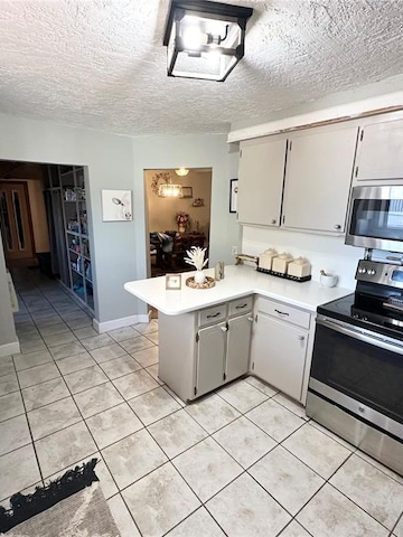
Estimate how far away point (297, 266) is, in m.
2.56
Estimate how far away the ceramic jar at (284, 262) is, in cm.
266.0
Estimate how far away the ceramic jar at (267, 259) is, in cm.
277.7
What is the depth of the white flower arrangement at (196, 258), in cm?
245.3
